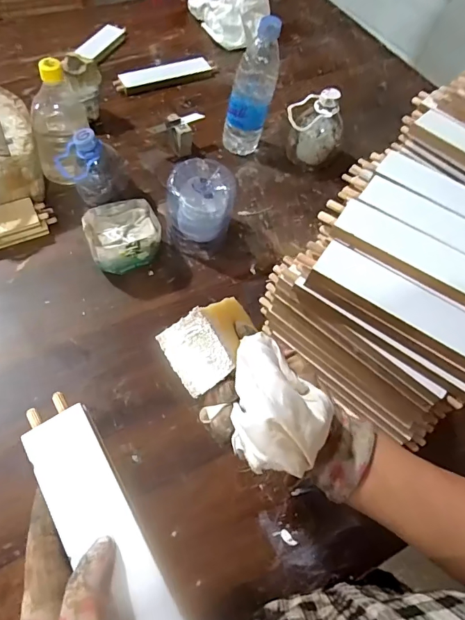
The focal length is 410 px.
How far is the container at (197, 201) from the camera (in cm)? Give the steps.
Edge pixels: (199, 158), (199, 244)
Real size: about 13.0 cm
Size in the image = 244 - 158 = 86 px
Distance from the camera = focal length * real size / size in the image = 410 * 13.0 / 86 = 62.0 cm
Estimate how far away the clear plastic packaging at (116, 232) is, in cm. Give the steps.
Edge pixels: (88, 248), (160, 224)
Real size: about 11.0 cm
Size in the image = sqrt((160 - 88)^2 + (248 - 224)^2) = 76 px
Distance from the camera = focal length * real size / size in the image = 410 * 11.0 / 76 = 59.3 cm
